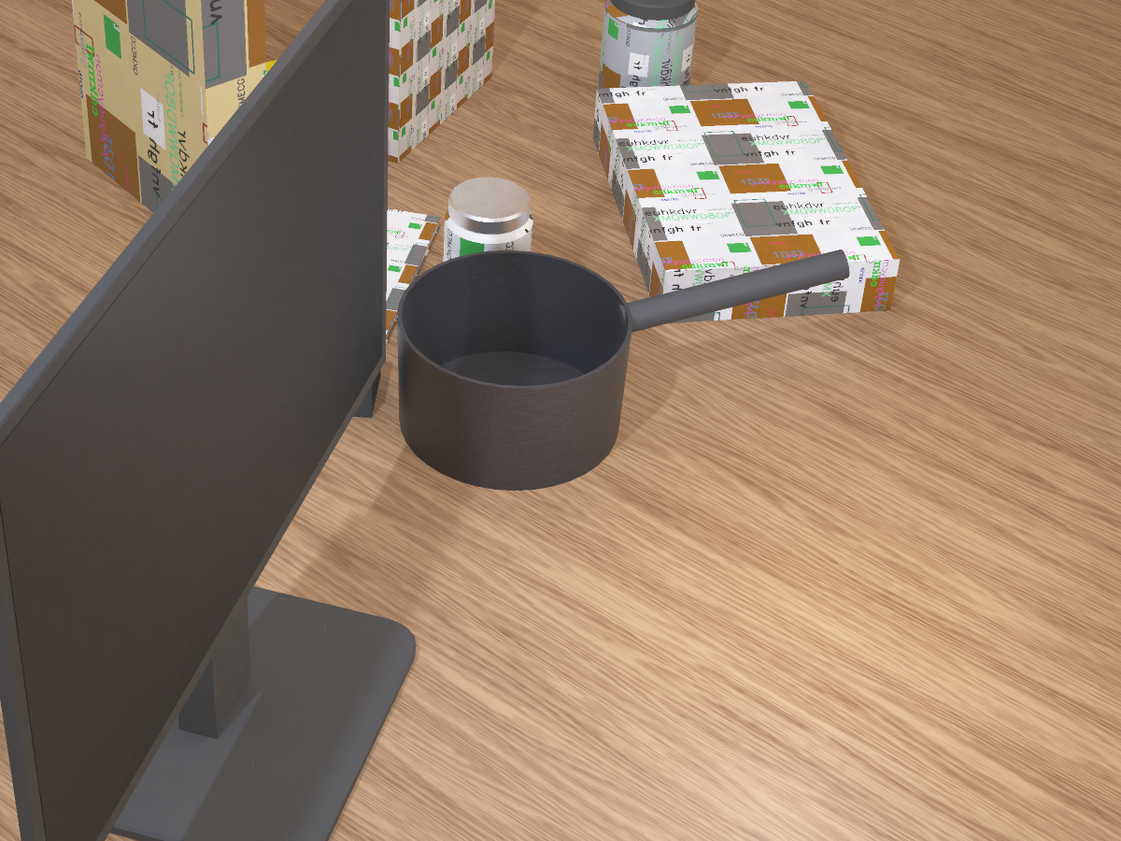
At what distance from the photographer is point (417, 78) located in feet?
6.048

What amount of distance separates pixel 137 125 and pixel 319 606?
52.7 cm

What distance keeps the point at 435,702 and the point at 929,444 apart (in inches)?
18.11

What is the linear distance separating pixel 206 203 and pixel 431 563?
0.454 metres

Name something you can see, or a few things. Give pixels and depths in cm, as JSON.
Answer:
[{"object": "box", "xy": [740, 193], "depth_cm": 176.2}]

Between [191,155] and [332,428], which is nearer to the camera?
[332,428]

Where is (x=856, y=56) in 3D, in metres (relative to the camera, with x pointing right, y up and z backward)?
(0.288, 0.354, -2.068)

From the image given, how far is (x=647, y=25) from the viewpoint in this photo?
189.9 centimetres

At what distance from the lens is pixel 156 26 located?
1.650m

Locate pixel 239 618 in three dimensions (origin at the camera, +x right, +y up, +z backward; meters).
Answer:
(-0.197, -0.121, -1.304)

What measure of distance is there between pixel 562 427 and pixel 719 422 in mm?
157

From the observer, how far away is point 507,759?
132.7 cm

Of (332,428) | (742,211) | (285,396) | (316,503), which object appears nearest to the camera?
(285,396)

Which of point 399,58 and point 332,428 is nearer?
point 332,428

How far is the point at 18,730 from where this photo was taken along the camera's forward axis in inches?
38.71

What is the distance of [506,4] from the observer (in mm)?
2109

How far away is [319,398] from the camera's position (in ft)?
4.377

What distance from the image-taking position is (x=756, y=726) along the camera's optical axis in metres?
1.362
